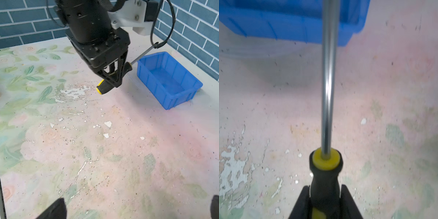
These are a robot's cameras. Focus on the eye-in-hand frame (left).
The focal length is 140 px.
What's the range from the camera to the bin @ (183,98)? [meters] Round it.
0.41 m.
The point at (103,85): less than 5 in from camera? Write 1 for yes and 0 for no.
0
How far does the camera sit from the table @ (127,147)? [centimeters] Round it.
36 cm.
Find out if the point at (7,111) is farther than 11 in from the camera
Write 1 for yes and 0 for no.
1
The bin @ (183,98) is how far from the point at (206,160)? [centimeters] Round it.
18 cm.
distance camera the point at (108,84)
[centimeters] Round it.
28 cm.
